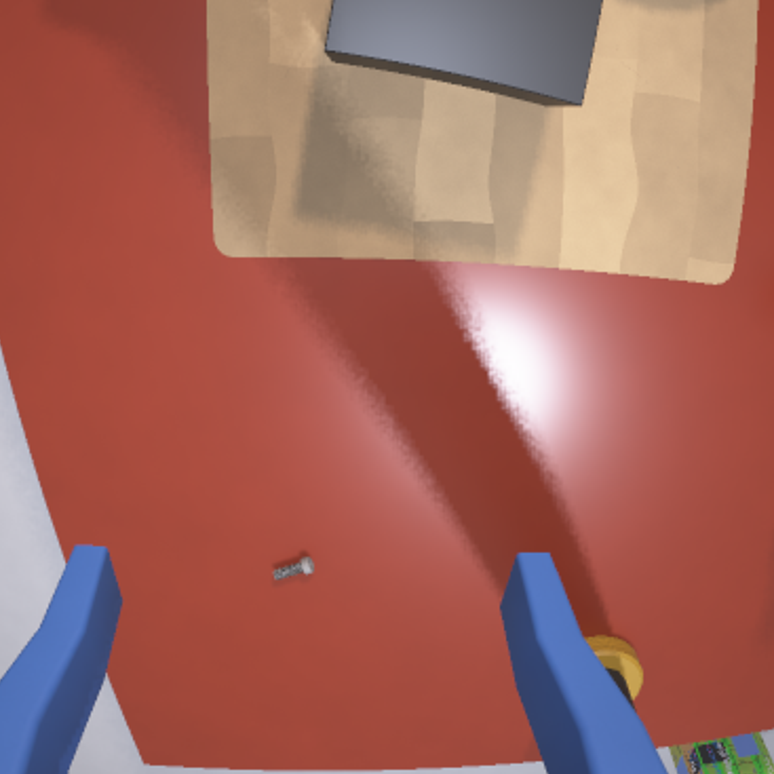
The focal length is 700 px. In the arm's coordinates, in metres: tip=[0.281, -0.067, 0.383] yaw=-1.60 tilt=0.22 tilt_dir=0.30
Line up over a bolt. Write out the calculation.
Bolt: pixel (296, 568)
Spot straight below the gripper: (352, 268)
Gap right in the image: about -0.033 m
Gap up in the image: about -0.214 m
Image right, in the arm's axes = (cos(yaw), sin(yaw)) = (cos(-1.60), sin(-1.60)) = (-0.029, -1.000)
Image up, in the arm's axes = (-sin(yaw), cos(yaw)) = (1.000, -0.029)
Move = gap right * image right + gap up * image up = -0.033 * (-0.029, -1.000) + (-0.214) * (1.000, -0.029) = (-0.213, 0.039) m
New position = tip + move = (0.281, -0.067) + (-0.213, 0.039) = (0.068, -0.028) m
Distance to move = sqrt((-0.213)^2 + 0.039^2) = 0.217 m
Lined up to begin with (within 0.02 m)? 0.217 >= 0.02, so no
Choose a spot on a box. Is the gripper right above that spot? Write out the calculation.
Box: pixel (473, 22)
Spot straight below the gripper: (352, 268)
Gap right in the image: about 0.054 m
Gap up in the image: about 0.140 m
Image right, in the arm's axes = (cos(yaw), sin(yaw)) = (cos(-1.60), sin(-1.60)) = (-0.029, -1.000)
Image up, in the arm's axes = (-sin(yaw), cos(yaw)) = (1.000, -0.029)
Move = gap right * image right + gap up * image up = 0.054 * (-0.029, -1.000) + 0.140 * (1.000, -0.029) = (0.138, -0.058) m
New position = tip + move = (0.281, -0.067) + (0.138, -0.058) = (0.419, -0.125) m
Distance to move = sqrt(0.138^2 + (-0.058)^2) = 0.150 m
Lined up (within 0.02 m)? 0.150 >= 0.02, so no
